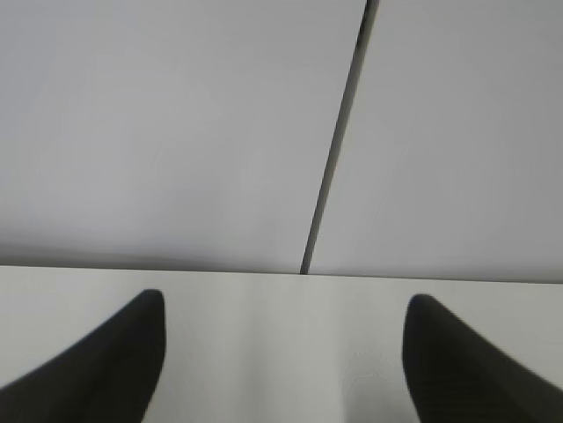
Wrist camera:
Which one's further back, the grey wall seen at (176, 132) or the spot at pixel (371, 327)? The spot at pixel (371, 327)
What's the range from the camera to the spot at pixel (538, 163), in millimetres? 360 millimetres
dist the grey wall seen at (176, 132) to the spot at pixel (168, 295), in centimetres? 16.9 centimetres
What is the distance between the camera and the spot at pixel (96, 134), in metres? 0.320 metres
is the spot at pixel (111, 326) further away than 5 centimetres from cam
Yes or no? Yes
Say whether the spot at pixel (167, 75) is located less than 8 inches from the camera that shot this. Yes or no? No
